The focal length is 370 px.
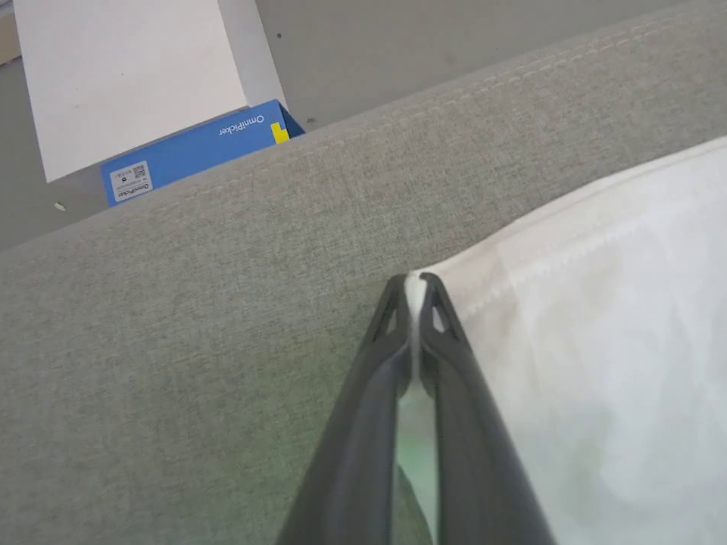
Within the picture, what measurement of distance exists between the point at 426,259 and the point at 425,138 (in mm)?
41

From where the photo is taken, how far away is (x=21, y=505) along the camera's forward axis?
13.1 cm

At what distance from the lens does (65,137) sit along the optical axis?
393 mm

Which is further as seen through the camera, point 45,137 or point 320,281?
point 45,137

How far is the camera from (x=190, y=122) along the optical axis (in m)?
0.365

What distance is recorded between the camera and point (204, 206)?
13.3cm

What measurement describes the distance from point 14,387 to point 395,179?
150mm

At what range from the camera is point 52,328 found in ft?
0.449

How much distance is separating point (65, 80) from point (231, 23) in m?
0.186

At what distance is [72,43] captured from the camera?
1.297ft

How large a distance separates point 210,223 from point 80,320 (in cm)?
5.6

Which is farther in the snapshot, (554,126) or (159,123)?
(159,123)

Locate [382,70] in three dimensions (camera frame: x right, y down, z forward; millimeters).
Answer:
(26, -280, 501)

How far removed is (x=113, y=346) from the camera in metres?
0.129

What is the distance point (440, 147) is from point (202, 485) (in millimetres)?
129

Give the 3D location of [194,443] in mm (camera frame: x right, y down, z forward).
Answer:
(-52, 53, 119)

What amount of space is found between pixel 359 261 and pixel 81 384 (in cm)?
10.1

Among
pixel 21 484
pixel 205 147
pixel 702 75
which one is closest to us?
pixel 702 75

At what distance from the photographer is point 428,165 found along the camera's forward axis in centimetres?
11.8

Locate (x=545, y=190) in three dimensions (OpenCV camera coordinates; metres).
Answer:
(0.056, -0.026, 0.109)

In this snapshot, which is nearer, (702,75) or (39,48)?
(702,75)

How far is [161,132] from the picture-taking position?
371 millimetres

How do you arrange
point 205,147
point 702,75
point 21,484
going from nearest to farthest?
1. point 702,75
2. point 21,484
3. point 205,147
